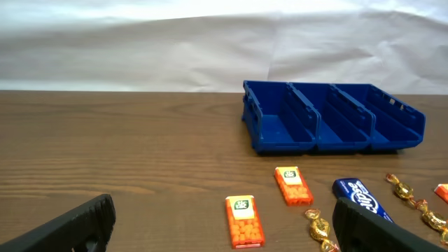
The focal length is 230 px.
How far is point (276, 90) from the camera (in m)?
0.50
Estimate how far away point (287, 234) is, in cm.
27.1
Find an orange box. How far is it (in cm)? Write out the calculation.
Position in the image: (245, 224)
Edge pixels: (229, 223), (259, 219)
Size in the image = sqrt((259 - 229)^2 + (223 - 219)^2) = 30 px
Physical size ≈ 3.7 cm
Depth = focal length * physical size / size in the image = 230 * 3.7 / 30 = 28.4 cm
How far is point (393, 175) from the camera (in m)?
0.38
